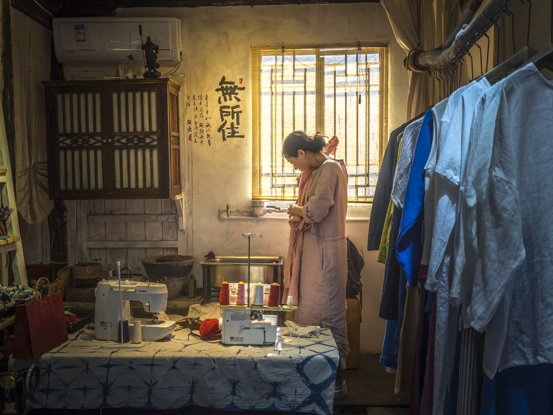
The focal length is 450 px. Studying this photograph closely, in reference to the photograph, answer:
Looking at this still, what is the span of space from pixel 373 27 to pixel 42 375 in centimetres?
366

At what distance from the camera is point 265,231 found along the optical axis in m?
4.16

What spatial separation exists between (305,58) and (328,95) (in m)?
0.40

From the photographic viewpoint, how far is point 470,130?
5.20ft

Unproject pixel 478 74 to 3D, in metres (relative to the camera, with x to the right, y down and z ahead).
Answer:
(1.36, -0.89, 3.05)

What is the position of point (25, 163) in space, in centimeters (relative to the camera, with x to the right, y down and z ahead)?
(-205, -36, 365)

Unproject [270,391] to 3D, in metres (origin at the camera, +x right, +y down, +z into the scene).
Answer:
(-0.03, 0.95, 2.32)

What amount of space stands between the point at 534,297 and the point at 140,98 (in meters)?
3.22

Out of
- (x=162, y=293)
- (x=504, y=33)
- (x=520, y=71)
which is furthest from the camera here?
(x=162, y=293)

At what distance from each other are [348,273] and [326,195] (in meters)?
1.01

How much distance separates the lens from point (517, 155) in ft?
4.84

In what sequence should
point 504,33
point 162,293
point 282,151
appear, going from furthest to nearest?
point 282,151
point 162,293
point 504,33

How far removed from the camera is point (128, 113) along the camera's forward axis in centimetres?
372

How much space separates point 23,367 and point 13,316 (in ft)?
1.20

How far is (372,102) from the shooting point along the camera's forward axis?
13.3 feet

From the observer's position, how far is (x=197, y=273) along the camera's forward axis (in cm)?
418

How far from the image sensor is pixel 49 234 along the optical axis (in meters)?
4.16

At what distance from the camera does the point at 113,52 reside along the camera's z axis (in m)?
3.95

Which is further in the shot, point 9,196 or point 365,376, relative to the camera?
point 365,376

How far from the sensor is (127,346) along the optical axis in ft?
8.08

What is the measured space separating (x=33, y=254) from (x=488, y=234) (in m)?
3.96

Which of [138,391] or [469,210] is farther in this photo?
[138,391]

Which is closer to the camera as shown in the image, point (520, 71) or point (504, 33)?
point (520, 71)
